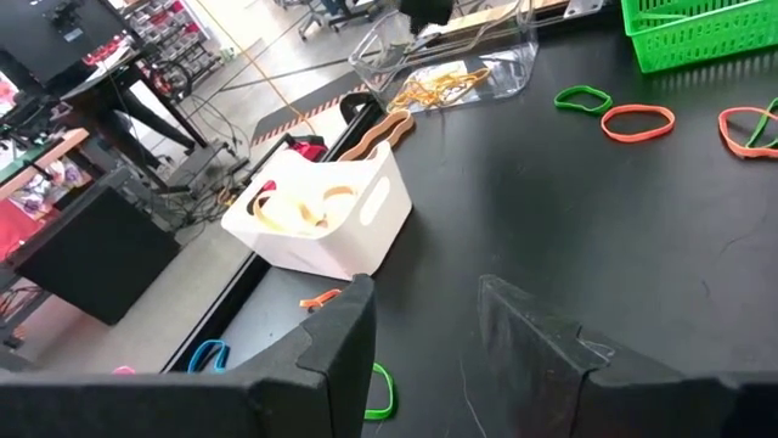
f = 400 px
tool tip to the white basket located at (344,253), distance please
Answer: 27.6 centimetres
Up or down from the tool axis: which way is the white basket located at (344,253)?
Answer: down
